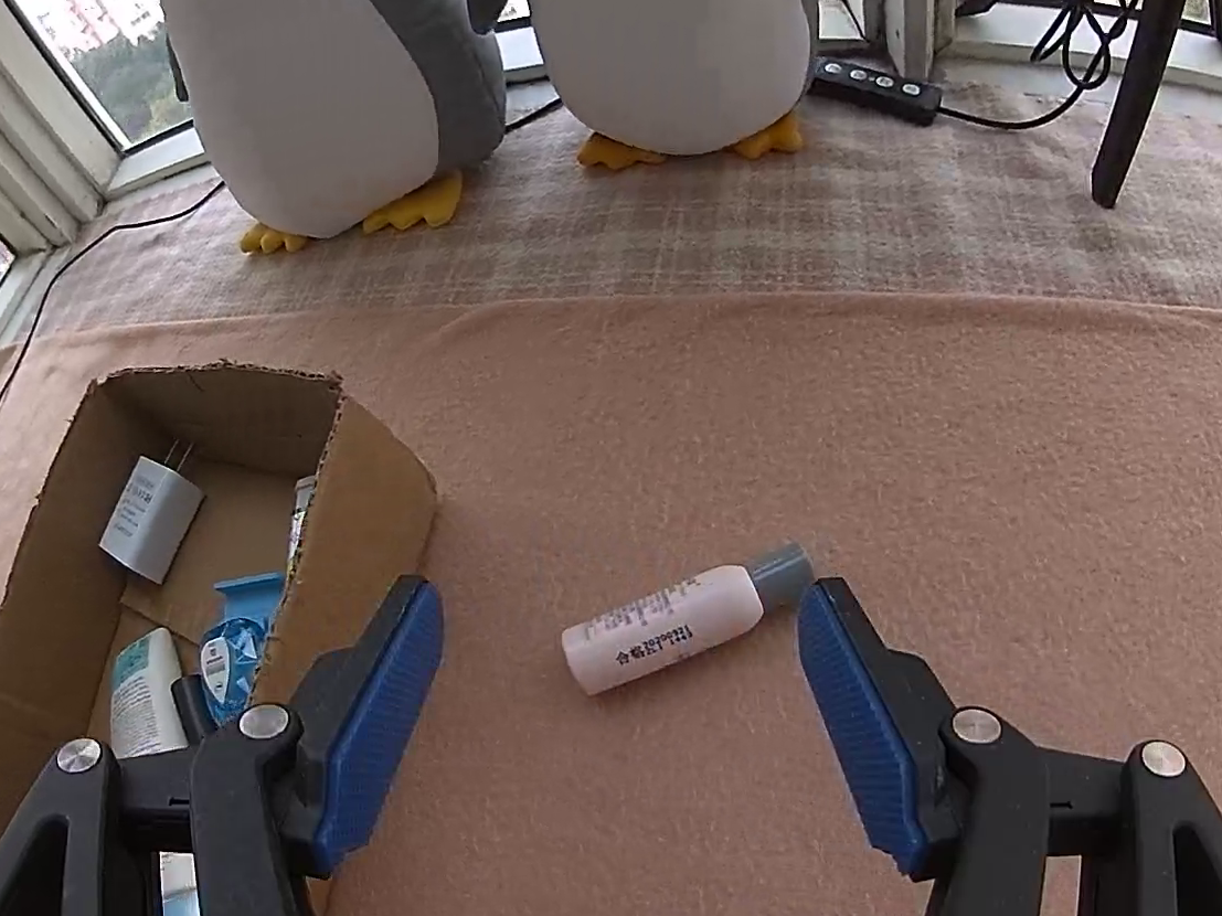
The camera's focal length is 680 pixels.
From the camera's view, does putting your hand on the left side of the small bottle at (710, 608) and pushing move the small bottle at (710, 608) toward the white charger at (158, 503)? no
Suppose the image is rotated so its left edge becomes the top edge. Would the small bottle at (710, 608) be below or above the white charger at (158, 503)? below
